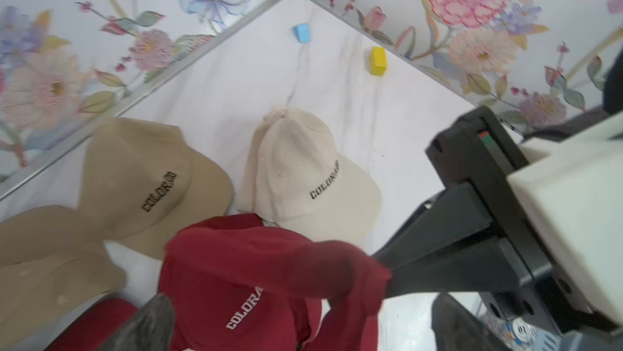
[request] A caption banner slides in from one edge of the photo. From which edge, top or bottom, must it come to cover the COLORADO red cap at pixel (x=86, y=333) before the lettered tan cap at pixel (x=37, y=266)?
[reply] Bottom
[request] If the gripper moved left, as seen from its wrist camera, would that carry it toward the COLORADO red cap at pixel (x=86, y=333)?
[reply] Yes
